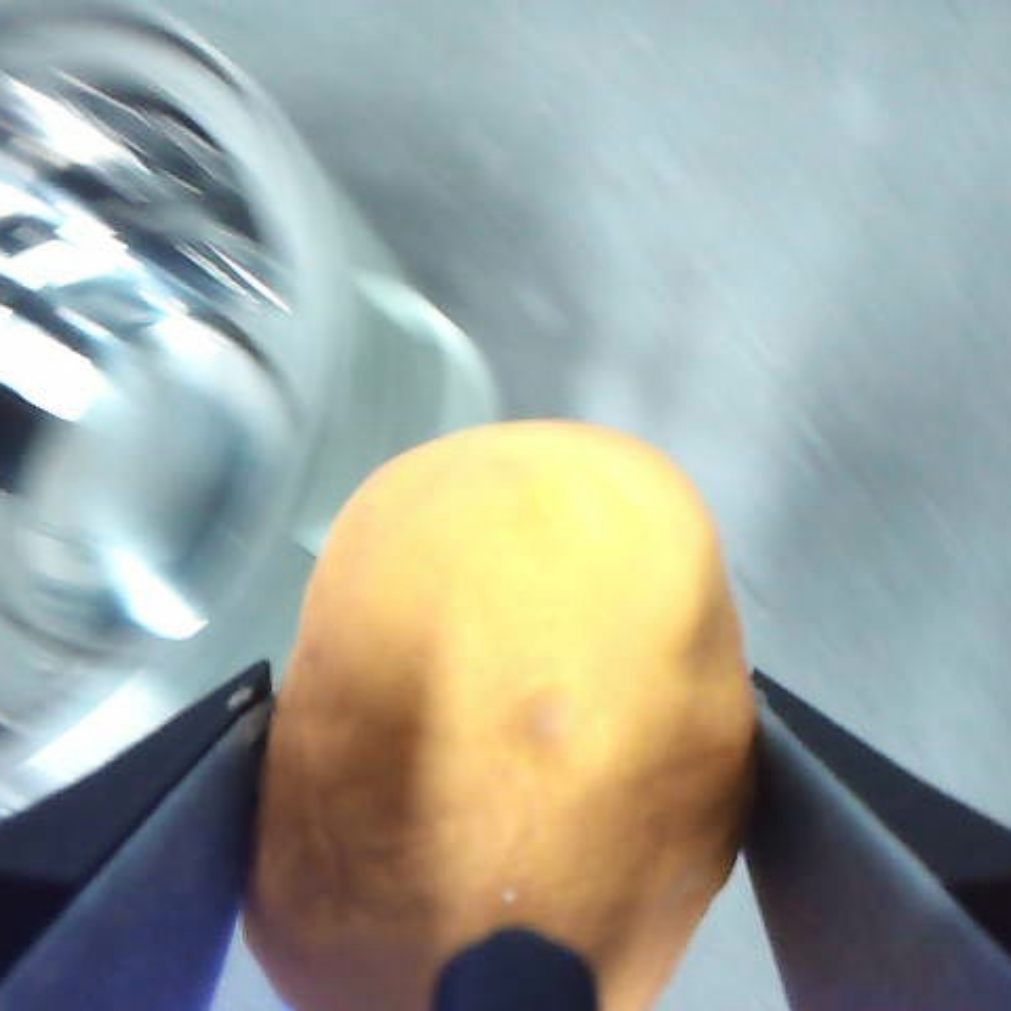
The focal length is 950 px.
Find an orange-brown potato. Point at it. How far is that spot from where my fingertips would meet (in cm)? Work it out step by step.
Where the fingertips would meet: at (500, 685), depth ~ 13.4 cm
Orange-brown potato: at (514, 721), depth ~ 8.7 cm
Ahead = object depth - fingertip depth = 8.7 - 13.4 = -4.7 cm
Right of the fingertips ~ 0.1 cm
Down from the fingertips ~ -0.6 cm
Total distance = sqrt(ahead**2 + right**2 + down**2) = sqrt((-4.7)**2 + 0.1**2 + (-0.6)**2) = 4.7 cm
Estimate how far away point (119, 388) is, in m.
0.337
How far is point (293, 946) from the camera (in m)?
0.095
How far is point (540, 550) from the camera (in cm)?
9.5
